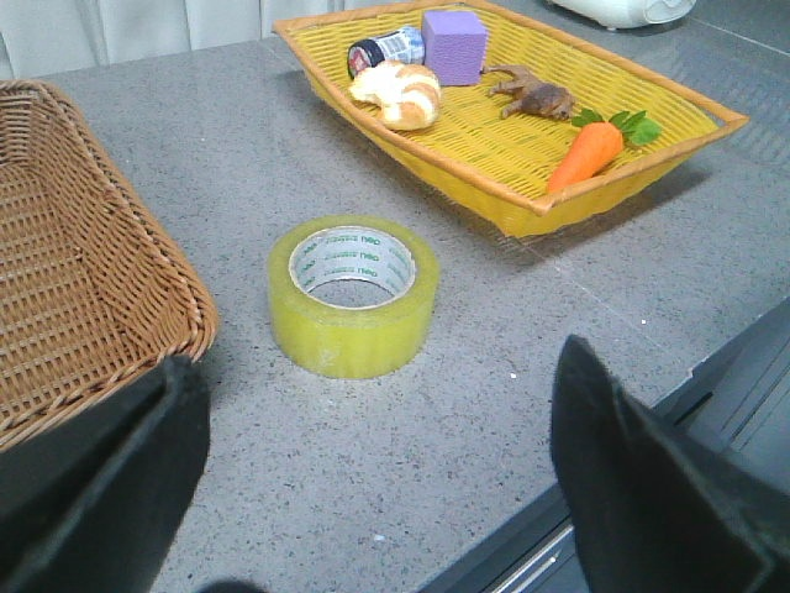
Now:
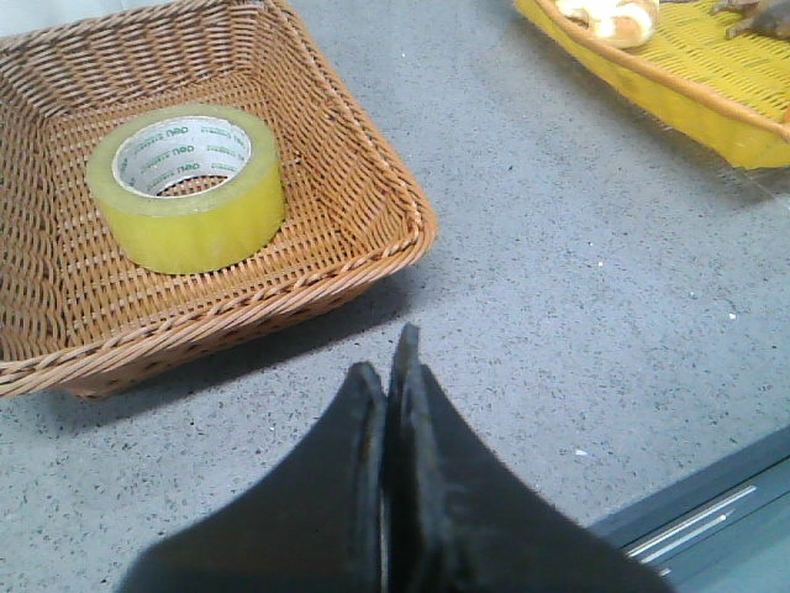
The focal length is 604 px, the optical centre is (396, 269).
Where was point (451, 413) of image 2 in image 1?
on the gripper
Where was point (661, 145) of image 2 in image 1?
[448, 218]
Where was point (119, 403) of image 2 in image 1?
out of view
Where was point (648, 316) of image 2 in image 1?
[440, 385]
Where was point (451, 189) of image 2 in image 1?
[251, 275]
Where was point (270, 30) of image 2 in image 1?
[47, 120]
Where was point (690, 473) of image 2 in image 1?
[481, 540]
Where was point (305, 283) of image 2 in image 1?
[64, 402]
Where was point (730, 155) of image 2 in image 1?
[502, 226]
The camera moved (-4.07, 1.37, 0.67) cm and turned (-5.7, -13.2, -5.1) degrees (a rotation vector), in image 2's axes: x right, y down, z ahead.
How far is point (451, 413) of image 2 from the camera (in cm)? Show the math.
Match in image 1: it moves with the camera, so can't triangulate
Depth: about 9.9 cm
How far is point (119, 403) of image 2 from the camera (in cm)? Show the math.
Match in image 1: out of view, so can't triangulate
Depth: about 32.9 cm
